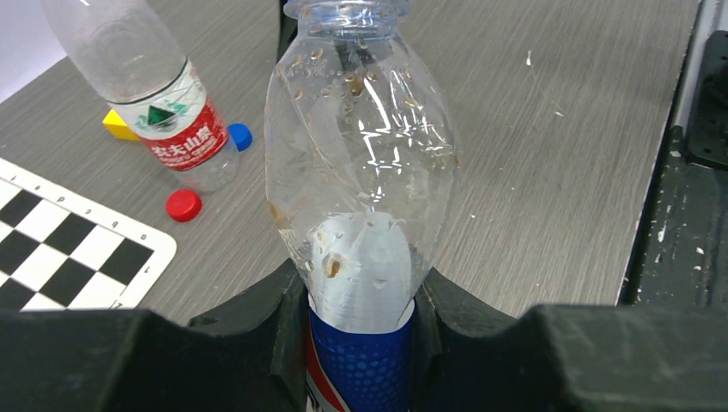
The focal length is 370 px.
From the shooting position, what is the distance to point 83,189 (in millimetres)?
382

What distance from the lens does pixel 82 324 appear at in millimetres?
34

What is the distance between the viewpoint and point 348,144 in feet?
0.267

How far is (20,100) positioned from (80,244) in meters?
0.257

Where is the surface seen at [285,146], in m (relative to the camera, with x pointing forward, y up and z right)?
(0.087, 0.014, -0.018)

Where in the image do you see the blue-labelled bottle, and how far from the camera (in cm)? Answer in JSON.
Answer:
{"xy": [360, 172], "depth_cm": 8.1}

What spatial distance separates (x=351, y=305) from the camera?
8.6 centimetres

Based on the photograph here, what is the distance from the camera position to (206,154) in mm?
323

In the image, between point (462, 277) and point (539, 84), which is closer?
point (462, 277)

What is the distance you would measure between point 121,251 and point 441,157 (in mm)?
356

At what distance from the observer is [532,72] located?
0.420 meters

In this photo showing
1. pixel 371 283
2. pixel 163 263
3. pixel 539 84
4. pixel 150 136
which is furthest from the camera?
pixel 539 84

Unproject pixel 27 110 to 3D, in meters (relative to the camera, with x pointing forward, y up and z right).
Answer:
(0.450, 0.118, -0.413)

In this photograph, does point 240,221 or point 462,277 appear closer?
point 462,277

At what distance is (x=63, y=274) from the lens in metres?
0.333

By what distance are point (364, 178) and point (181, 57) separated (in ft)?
0.830

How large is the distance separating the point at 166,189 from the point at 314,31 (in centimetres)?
34.3

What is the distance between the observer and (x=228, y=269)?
12.84 inches
